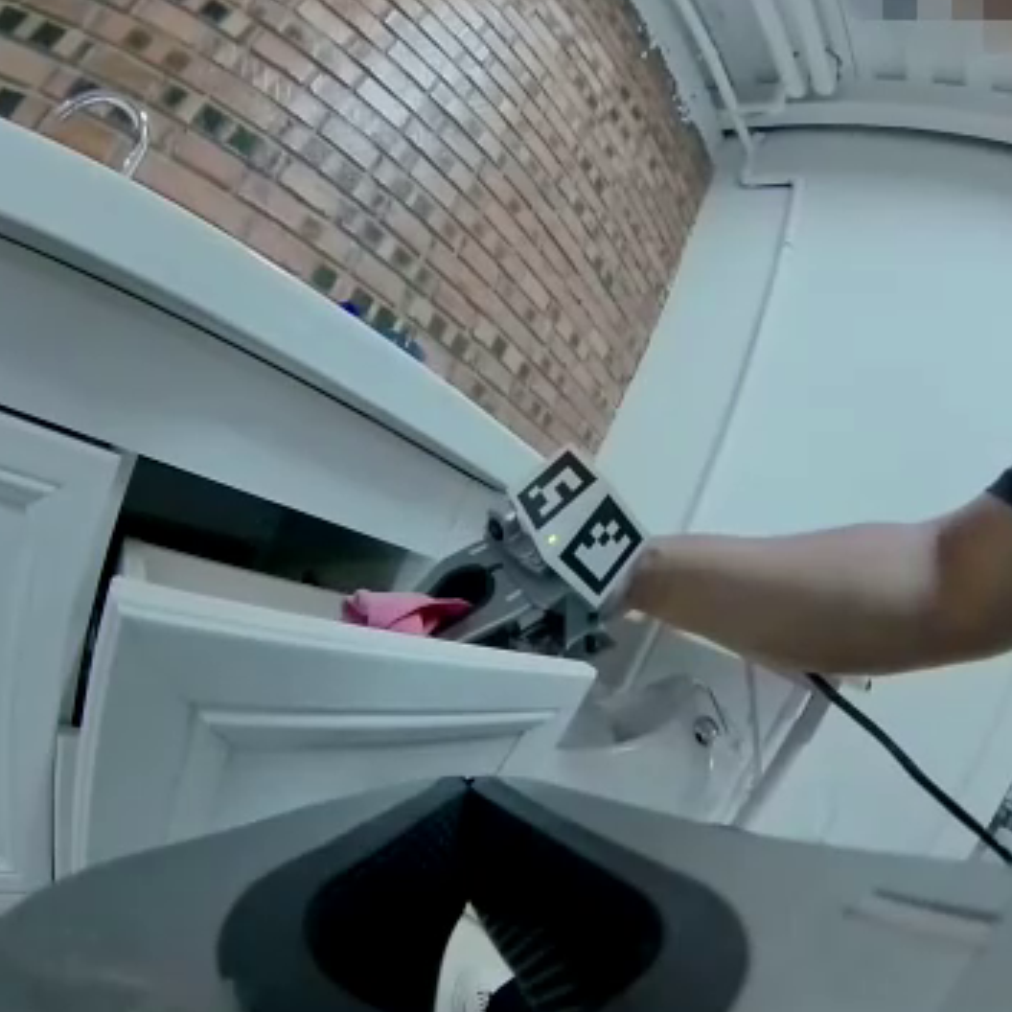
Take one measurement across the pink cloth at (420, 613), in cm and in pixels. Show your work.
Actual size ≈ 8.2 cm
Opposite edges: (343, 610), (463, 616)
Size in the image = √((463 − 343)² + (616 − 610)²) = 120 px
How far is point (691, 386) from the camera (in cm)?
119.4
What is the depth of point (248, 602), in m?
0.37
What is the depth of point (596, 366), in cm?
120.1
